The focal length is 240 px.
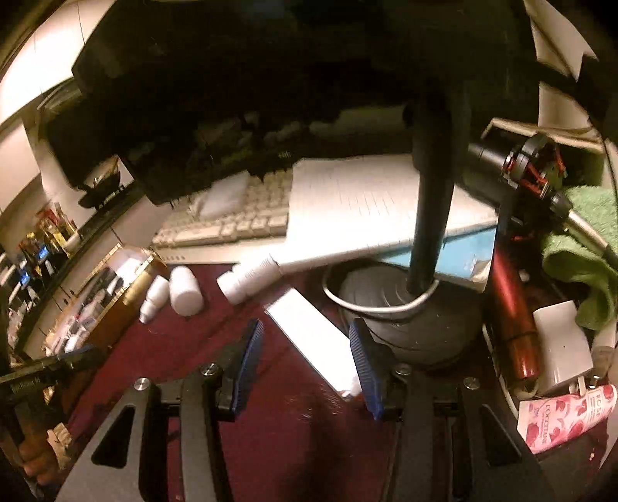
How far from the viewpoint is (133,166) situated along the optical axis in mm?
374

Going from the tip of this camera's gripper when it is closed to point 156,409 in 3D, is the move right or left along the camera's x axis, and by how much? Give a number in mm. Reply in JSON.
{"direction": "left", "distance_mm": 52}

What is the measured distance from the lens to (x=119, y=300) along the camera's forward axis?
0.242m

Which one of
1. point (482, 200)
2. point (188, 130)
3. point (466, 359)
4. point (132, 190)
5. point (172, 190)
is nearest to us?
point (466, 359)

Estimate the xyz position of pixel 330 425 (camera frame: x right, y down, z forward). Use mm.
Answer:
(15, 102, 123)

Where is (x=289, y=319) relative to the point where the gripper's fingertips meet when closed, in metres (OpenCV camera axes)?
(-0.012, 0.003, 0.030)

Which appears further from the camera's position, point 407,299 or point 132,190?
point 132,190

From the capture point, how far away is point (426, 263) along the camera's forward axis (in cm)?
11.9

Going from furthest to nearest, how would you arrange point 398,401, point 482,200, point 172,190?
point 172,190 → point 482,200 → point 398,401

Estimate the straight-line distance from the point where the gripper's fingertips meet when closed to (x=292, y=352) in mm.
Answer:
54

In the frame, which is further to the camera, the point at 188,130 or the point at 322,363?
the point at 188,130

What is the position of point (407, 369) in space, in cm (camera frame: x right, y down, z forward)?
(3.7, 3.9, 7.5)

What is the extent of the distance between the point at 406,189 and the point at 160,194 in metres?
0.468

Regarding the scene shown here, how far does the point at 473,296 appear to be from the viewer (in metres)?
0.130

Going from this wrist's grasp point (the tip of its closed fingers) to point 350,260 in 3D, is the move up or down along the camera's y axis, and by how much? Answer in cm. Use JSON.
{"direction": "up", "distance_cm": 3.8}

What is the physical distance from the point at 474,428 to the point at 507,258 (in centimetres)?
13.1

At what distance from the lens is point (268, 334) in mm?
189

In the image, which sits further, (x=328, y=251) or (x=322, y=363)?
(x=328, y=251)

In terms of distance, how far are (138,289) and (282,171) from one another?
0.873ft

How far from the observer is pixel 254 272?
0.214m

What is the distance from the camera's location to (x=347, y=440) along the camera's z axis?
113 millimetres

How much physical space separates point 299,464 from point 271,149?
0.347 m

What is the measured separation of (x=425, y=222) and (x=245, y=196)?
27.0cm

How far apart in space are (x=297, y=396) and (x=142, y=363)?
184 millimetres

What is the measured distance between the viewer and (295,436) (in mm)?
122

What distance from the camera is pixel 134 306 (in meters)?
0.264

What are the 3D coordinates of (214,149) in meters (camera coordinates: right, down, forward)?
(-0.141, -0.172, 0.319)
